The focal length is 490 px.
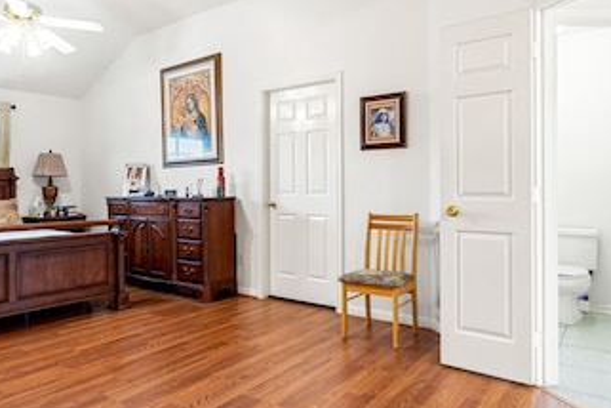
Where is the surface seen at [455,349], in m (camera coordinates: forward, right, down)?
(3.22, 0.83, 0.86)

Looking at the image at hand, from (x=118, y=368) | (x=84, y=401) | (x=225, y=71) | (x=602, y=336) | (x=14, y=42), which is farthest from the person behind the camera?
(x=225, y=71)

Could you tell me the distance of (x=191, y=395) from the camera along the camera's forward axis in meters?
2.49

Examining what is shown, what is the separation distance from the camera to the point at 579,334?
4192 mm

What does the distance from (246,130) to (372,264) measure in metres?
1.74

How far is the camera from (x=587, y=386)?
10.2ft

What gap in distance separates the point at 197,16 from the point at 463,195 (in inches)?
135

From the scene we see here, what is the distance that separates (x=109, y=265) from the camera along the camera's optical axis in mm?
4100

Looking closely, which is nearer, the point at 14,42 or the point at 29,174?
the point at 14,42

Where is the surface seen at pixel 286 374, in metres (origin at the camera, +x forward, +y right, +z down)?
(2.89, -0.14, 0.98)

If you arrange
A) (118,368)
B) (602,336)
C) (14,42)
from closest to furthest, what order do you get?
(118,368), (14,42), (602,336)

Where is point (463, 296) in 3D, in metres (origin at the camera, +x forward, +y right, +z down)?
(3.20, 0.88, 0.54)

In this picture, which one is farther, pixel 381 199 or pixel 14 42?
pixel 381 199

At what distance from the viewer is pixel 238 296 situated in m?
4.86

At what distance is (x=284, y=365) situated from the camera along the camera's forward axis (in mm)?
3035

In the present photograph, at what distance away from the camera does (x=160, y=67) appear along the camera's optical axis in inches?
213

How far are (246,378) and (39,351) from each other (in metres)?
1.42

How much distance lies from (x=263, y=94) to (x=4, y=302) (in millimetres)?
2939

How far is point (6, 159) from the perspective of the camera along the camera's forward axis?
5.29m

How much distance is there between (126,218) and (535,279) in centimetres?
375

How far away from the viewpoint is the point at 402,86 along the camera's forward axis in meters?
4.04

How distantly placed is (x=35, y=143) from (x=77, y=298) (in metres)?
3.01

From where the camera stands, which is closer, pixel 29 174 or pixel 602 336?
pixel 602 336
